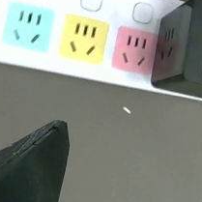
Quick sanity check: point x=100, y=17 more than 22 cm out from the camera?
Yes
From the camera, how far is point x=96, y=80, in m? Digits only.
0.30
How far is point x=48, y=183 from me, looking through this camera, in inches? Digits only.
5
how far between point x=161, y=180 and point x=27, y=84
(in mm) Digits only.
146
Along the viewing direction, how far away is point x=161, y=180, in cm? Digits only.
35
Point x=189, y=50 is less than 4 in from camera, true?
No
